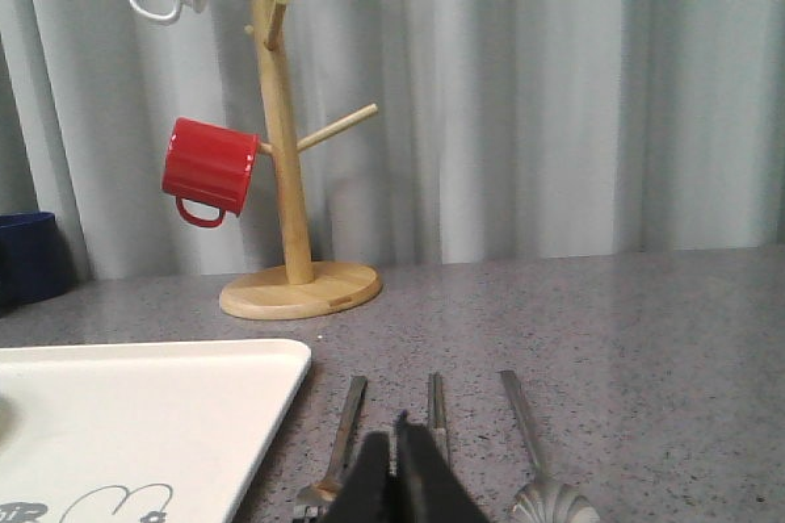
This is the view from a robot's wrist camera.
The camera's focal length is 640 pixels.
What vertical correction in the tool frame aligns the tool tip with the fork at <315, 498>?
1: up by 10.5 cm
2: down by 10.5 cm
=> 2: down by 10.5 cm
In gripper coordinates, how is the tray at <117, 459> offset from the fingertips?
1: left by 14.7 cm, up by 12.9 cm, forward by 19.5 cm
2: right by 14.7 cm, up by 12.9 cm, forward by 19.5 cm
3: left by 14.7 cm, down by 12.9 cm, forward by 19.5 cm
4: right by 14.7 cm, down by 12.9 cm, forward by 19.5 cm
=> 3: left by 14.7 cm, down by 12.9 cm, forward by 19.5 cm
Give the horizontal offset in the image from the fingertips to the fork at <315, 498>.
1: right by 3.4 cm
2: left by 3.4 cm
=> 2: left by 3.4 cm
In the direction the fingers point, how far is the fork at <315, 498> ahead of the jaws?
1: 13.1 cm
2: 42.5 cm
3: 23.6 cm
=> 1: 13.1 cm
